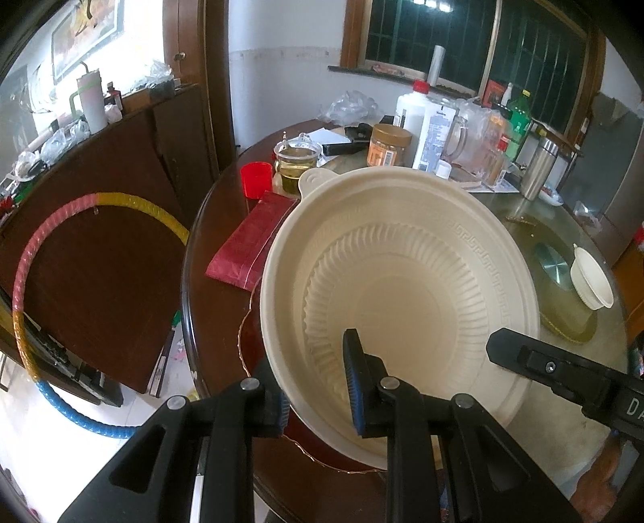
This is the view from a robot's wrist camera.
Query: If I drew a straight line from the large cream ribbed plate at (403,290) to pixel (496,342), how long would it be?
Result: 63 mm.
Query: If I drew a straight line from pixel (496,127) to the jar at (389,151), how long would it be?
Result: 321 mm.
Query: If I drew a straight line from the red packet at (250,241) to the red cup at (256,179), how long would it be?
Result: 131 mm.
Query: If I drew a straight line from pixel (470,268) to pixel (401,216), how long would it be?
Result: 55 mm.
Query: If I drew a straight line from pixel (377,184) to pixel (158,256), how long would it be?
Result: 1005 mm.
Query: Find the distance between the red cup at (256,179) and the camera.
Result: 367 mm.
